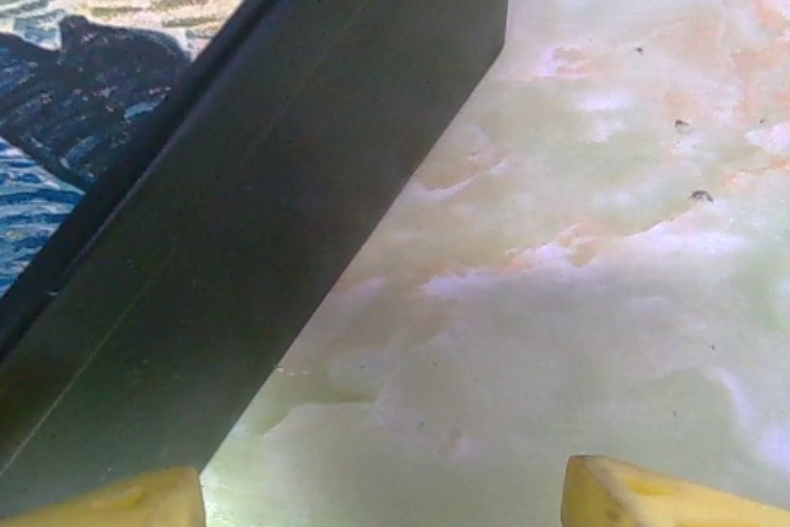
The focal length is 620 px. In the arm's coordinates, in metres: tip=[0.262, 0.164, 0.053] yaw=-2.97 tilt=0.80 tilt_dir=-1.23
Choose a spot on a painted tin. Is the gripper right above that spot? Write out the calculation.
Painted tin: pixel (257, 185)
Spot straight below the gripper: (417, 486)
Gap right in the picture ≈ -0.017 m
Gap up in the picture ≈ 0.047 m
Picture right, in the arm's axes = (cos(yaw), sin(yaw)) = (cos(-2.97), sin(-2.97)) = (-0.985, -0.171)
Picture up, in the arm's axes = (-sin(yaw), cos(yaw)) = (0.171, -0.985)
Move = gap right · picture right + gap up · picture up = -0.017 · (-0.985, -0.171) + 0.047 · (0.171, -0.985) = (0.025, -0.043) m
Target = tip + move = (0.262, 0.164) + (0.025, -0.043) = (0.287, 0.121) m
Length of the move = √(0.025² + (-0.043)²) = 0.050 m
Lined up (within 0.02 m)? 0.050 ≥ 0.02, so no
